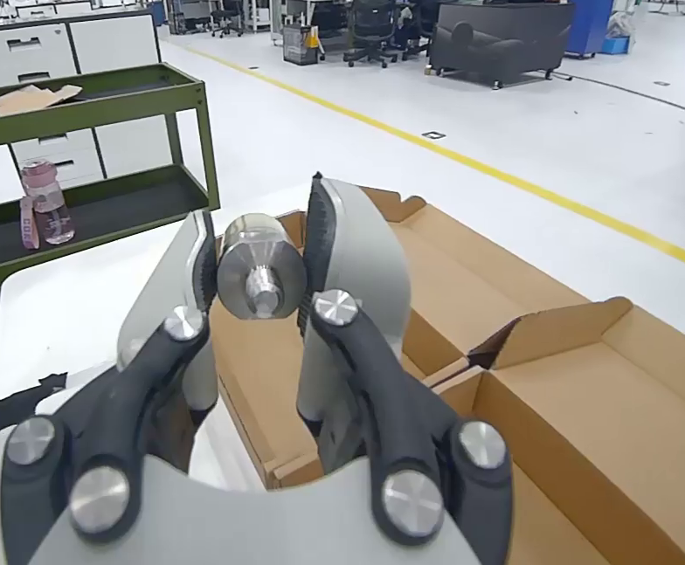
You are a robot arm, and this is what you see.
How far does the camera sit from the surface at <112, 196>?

Approximately 1147 mm.

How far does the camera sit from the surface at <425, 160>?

Approximately 2377 mm.

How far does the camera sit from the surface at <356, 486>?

Approximately 67 mm.

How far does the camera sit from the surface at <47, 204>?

Approximately 918 mm.

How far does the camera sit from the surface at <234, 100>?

Approximately 3244 mm.

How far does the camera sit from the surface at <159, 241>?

Approximately 668 mm.

